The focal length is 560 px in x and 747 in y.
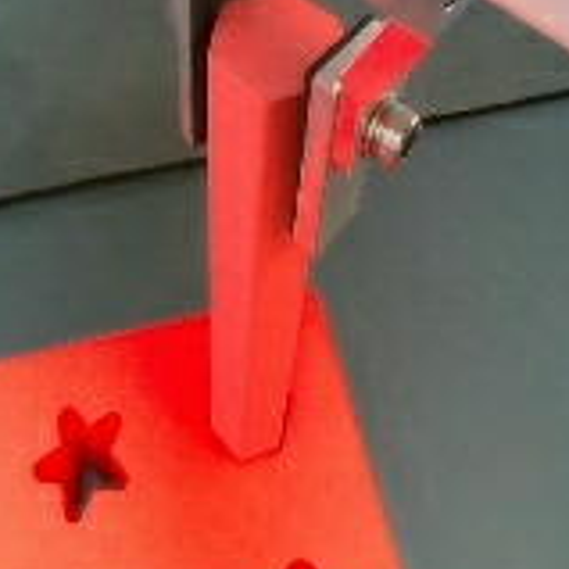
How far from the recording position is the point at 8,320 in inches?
11.82

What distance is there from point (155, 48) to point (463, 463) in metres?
0.251

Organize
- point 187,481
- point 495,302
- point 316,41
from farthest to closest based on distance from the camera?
point 495,302 > point 187,481 > point 316,41

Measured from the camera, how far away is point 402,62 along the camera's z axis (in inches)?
4.65

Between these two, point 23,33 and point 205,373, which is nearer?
point 205,373

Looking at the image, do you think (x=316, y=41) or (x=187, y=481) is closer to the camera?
(x=316, y=41)

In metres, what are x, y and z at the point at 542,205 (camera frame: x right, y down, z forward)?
(0.170, -0.039, 0.387)

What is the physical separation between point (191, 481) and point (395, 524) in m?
0.110

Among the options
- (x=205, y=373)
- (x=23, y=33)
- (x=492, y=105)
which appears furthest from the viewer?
(x=492, y=105)

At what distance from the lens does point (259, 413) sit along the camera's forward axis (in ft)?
0.685

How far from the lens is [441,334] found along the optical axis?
33.2cm

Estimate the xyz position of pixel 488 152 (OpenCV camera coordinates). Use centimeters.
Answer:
(14.1, -6.9, 40.4)

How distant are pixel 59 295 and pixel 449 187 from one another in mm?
255

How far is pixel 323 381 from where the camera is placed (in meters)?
0.251

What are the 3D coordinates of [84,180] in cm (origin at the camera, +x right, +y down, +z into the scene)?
(-12.8, -5.0, 34.8)

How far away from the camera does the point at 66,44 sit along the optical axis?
323 millimetres

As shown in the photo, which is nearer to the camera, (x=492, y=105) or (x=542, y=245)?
(x=542, y=245)

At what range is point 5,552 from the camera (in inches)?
7.94

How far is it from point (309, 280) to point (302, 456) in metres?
0.116

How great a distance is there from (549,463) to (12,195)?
323 mm

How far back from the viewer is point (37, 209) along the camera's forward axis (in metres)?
0.335

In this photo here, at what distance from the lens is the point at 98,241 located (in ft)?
1.086

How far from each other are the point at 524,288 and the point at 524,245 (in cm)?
2.6
